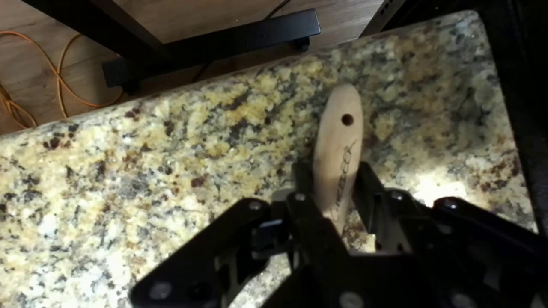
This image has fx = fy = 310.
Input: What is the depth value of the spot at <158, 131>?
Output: 6.9 inches.
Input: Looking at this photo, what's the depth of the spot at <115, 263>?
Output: 7.0 inches.
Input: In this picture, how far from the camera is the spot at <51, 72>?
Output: 40.8 inches.
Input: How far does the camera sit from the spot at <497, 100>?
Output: 6.8 inches.
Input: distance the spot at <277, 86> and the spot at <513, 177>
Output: 5.5 inches.
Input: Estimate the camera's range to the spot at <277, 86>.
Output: 6.9 inches.
